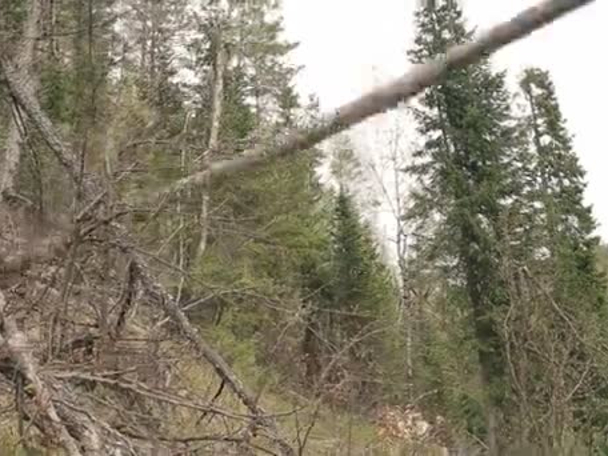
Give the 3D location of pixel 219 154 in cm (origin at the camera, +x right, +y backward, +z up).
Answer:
(-33, -364, 29)

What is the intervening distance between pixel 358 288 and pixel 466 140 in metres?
4.95

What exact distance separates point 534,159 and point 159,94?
19661 mm

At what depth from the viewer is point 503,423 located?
3.48 m

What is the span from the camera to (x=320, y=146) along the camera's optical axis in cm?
180

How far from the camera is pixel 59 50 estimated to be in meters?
3.52

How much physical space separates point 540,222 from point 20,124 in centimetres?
1225

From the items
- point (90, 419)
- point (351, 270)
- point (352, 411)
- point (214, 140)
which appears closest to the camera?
point (90, 419)

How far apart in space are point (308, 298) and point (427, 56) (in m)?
4.05

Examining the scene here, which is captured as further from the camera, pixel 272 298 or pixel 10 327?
pixel 272 298

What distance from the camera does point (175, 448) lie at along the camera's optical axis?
3.29 meters

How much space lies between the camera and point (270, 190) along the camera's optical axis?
568 centimetres

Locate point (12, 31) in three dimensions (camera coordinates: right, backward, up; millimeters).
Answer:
(-1187, -3802, 802)

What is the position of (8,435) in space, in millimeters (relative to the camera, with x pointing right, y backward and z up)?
(-1095, -3459, -769)

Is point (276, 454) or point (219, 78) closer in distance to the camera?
point (276, 454)

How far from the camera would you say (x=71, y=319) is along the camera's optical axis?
3.65 metres

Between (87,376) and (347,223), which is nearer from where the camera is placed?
(87,376)

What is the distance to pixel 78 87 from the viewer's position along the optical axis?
3.08 m

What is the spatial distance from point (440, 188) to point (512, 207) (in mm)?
11857

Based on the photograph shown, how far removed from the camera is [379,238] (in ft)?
89.7

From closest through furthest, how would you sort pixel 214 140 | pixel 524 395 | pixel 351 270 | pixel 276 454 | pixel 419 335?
pixel 276 454 < pixel 214 140 < pixel 524 395 < pixel 419 335 < pixel 351 270

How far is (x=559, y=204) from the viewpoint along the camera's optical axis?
61.4 feet

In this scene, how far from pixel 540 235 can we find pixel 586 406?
6.37 meters
